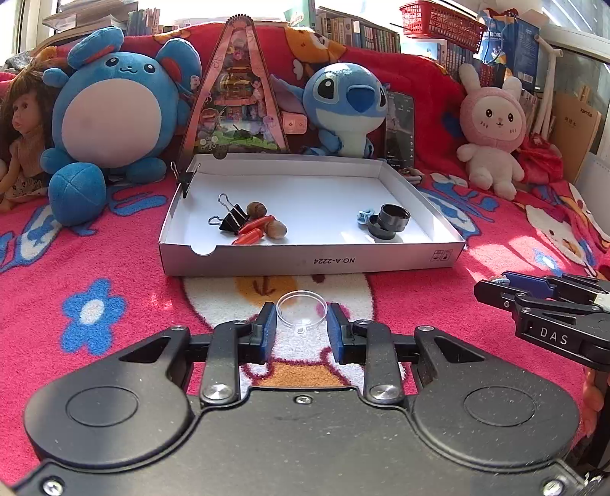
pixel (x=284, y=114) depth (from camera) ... 16.6 in
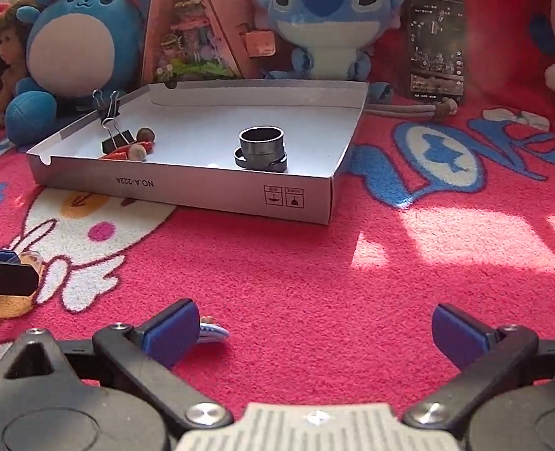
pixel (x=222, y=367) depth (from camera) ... 6.7 in
